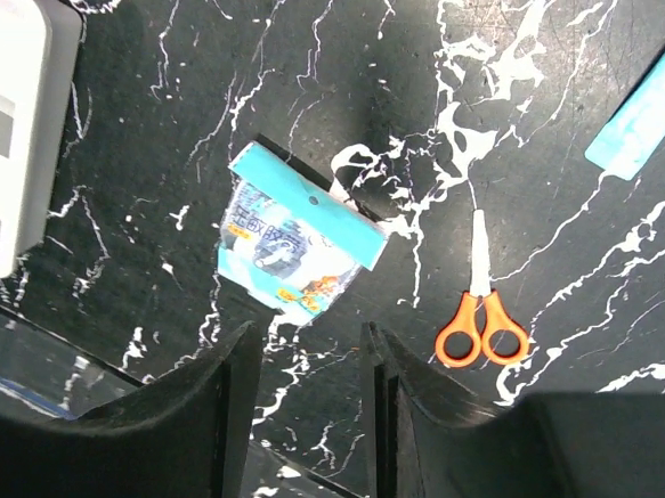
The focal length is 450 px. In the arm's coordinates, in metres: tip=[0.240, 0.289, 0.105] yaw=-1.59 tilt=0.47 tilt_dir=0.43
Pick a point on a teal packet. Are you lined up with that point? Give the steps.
Teal packet: pixel (625, 143)
Going straight down, the gripper lands at: (343, 252)
Gap right in the picture ≈ 0.114 m
Gap up in the picture ≈ 0.051 m
Picture right, in the arm's axes = (cos(yaw), sin(yaw)) = (cos(-1.59), sin(-1.59)) = (-0.019, -1.000)
Picture up, in the arm's axes = (-sin(yaw), cos(yaw)) = (1.000, -0.019)
Move = gap right × picture right + gap up × picture up = 0.114 × (-0.019, -1.000) + 0.051 × (1.000, -0.019) = (0.049, -0.115) m
Target = tip + move = (0.240, 0.289) + (0.049, -0.115) = (0.289, 0.174) m
Distance to move = √(0.049² + (-0.115)²) = 0.125 m
Lined up (within 0.02 m)? 0.125 ≥ 0.02, so no
